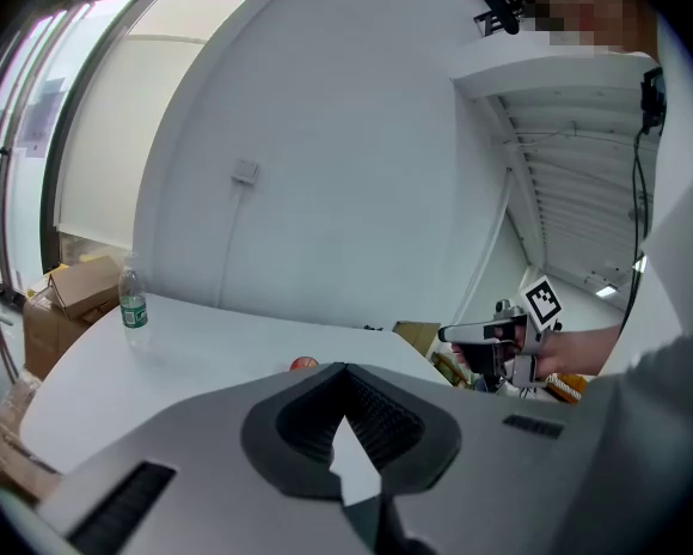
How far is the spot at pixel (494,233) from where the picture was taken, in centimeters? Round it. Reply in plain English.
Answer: From the lens, the spot at pixel (494,233) is about 149 centimeters away.
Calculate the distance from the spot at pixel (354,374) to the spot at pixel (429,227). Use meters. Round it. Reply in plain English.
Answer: Measured point to point, the spot at pixel (354,374) and the spot at pixel (429,227) are 1.12 meters apart.
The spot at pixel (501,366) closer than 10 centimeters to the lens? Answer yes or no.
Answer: No.
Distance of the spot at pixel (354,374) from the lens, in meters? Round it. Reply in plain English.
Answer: Relative to the camera, the spot at pixel (354,374) sits at a depth of 0.09 meters.
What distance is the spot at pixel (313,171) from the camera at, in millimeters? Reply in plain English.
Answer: The spot at pixel (313,171) lies at roughly 634 millimeters from the camera.
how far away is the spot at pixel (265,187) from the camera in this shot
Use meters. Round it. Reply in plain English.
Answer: The camera is separated from the spot at pixel (265,187) by 0.58 meters.
